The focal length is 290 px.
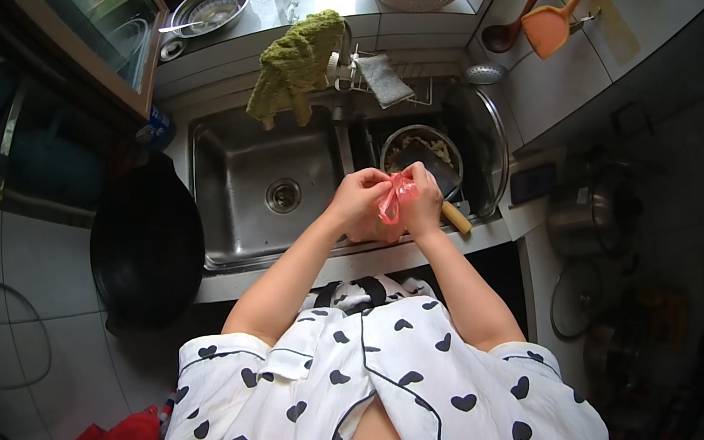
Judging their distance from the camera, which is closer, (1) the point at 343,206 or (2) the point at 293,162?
(1) the point at 343,206

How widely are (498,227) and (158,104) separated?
0.939 m

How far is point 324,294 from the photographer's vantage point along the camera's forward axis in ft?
1.710

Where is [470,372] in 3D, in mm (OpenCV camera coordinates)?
(113, 147, 230)

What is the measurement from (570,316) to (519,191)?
0.386 metres

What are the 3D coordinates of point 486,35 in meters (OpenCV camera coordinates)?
(0.297, -0.396, 0.476)

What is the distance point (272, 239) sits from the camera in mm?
825

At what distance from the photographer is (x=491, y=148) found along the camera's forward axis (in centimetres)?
64.0

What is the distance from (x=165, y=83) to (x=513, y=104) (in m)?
0.860

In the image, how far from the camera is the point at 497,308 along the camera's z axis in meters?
0.339

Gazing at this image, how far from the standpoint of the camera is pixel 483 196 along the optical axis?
0.672 metres

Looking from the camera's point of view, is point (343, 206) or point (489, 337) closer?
point (489, 337)

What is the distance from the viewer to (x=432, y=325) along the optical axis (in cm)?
32.8

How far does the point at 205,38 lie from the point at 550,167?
0.893m

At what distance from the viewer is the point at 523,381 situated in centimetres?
20.0

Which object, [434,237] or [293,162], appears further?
[293,162]

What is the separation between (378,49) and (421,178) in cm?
43.0

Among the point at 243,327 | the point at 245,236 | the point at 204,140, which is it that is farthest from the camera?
the point at 245,236

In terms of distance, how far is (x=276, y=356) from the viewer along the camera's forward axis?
0.258 metres

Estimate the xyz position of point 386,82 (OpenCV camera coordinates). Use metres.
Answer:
(0.068, -0.266, 0.508)

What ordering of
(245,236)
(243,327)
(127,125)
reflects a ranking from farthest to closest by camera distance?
(245,236)
(127,125)
(243,327)

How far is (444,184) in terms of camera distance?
65.9 cm

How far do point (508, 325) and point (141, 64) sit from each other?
0.788 m
